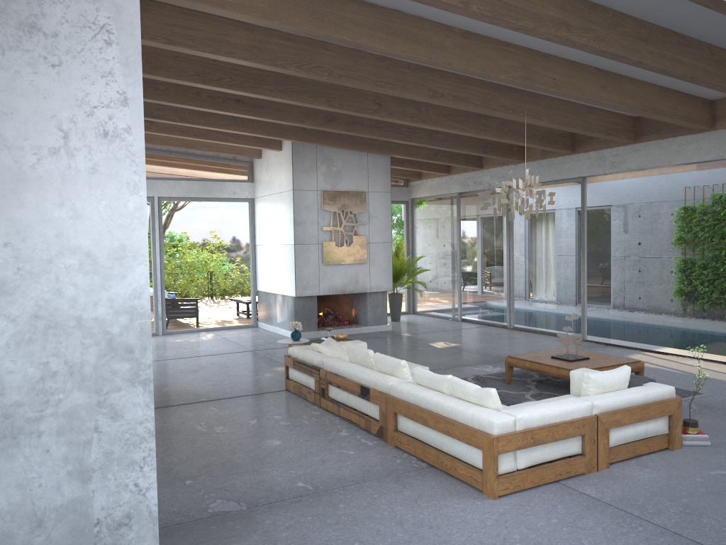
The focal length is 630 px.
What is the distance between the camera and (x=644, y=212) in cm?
1419

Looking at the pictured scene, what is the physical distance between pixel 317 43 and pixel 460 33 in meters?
1.57

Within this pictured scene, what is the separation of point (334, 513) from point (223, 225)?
9511 mm

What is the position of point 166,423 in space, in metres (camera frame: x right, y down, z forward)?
(-1.91, 1.47, 6.14)

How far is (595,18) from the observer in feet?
18.3

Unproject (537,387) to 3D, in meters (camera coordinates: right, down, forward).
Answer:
(2.02, 1.33, 7.29)

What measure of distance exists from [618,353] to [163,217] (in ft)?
27.9

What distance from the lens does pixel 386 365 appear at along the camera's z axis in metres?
5.74

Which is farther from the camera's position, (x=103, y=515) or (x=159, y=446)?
(x=159, y=446)

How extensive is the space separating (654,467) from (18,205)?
4568 millimetres

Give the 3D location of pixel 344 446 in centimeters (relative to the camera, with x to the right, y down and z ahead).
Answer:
(-16, 148, 533)

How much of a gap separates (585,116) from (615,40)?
3.26m

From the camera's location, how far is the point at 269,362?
915 cm

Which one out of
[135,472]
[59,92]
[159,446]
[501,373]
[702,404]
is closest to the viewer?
[59,92]

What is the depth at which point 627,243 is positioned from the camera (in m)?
14.6

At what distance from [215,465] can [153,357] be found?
17.4 feet

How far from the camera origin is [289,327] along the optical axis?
38.3 feet

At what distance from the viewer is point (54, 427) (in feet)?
6.85

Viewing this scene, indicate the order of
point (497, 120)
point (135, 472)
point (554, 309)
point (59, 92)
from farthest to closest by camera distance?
point (554, 309), point (497, 120), point (135, 472), point (59, 92)

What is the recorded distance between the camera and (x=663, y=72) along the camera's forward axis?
20.3 ft

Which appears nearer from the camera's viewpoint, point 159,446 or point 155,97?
point 159,446

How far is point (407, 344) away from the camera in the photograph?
1055cm

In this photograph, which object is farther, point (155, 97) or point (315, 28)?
point (155, 97)
